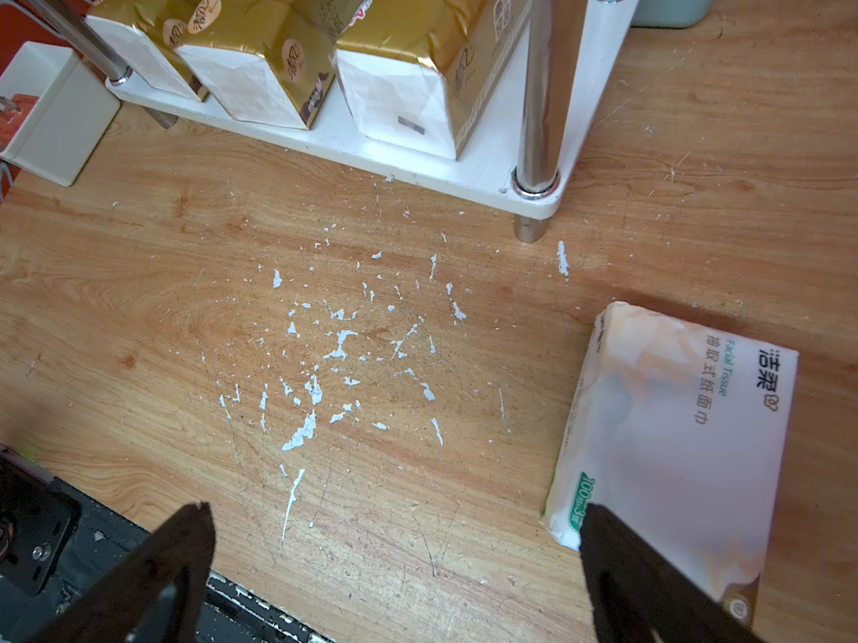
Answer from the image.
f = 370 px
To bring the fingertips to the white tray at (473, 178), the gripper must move 5 centimeters right, 5 centimeters up and 21 centimeters forward.
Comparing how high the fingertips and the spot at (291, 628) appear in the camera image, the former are higher.
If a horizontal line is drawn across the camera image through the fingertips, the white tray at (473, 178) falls above it.
